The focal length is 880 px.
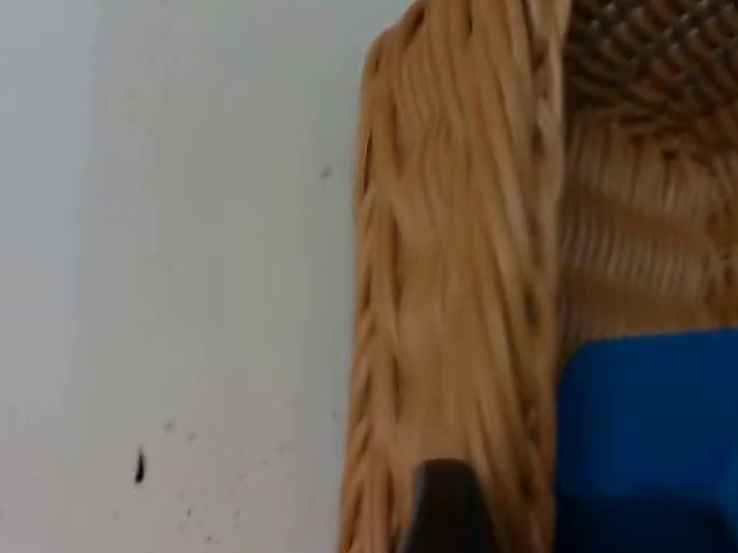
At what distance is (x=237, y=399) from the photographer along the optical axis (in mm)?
194

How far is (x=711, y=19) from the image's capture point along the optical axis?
0.733 ft

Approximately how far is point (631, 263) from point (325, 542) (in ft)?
0.36

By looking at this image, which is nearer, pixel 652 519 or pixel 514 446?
pixel 514 446

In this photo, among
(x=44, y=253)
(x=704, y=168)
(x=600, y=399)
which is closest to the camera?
(x=44, y=253)

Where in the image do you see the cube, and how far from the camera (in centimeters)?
(682, 455), 17.9 centimeters

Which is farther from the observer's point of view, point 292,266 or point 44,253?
point 292,266

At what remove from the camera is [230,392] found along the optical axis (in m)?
0.19

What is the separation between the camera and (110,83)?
7.16 inches

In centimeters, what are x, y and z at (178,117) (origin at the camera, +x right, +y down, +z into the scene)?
(-4.1, -3.4, 19.1)

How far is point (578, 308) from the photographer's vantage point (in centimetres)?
22.7

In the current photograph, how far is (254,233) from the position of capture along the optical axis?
20.0cm

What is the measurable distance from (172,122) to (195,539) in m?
0.09

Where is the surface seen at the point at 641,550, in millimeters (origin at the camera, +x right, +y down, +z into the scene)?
(56, 56, 184)

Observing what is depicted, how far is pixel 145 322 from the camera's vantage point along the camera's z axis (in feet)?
0.60

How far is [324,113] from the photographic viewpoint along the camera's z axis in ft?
0.71

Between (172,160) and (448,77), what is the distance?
0.208ft
